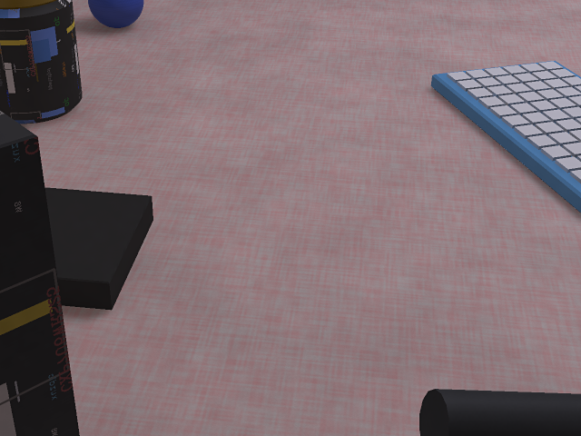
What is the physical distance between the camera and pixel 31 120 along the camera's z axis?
0.701 meters

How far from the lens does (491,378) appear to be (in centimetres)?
46.3

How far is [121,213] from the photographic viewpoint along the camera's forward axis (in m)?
0.556

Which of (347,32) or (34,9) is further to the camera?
(347,32)

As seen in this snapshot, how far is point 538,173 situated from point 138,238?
302 millimetres

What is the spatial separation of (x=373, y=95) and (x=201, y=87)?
0.507ft

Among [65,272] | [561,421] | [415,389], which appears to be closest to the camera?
[561,421]

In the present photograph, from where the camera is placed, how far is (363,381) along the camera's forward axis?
1.503 ft

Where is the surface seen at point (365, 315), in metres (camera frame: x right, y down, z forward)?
(0.044, 0.057, 0.506)

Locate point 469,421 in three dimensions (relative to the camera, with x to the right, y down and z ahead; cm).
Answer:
(5.5, 6.2, 26.6)

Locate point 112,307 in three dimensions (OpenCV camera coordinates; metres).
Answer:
(-0.103, 0.052, 0.502)

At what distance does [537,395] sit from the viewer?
28.1 centimetres

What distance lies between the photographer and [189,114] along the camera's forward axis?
731 millimetres

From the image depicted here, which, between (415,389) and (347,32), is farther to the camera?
(347,32)

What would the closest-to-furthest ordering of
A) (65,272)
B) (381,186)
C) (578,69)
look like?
1. (65,272)
2. (381,186)
3. (578,69)

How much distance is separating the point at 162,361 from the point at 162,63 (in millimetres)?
427

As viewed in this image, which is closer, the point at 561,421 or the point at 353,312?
the point at 561,421

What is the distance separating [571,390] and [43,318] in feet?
0.916

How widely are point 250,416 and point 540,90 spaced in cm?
45.1

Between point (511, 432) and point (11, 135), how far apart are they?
0.614 ft

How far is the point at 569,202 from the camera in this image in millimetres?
618

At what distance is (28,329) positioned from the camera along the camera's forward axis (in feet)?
1.052

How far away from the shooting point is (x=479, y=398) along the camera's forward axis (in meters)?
0.273
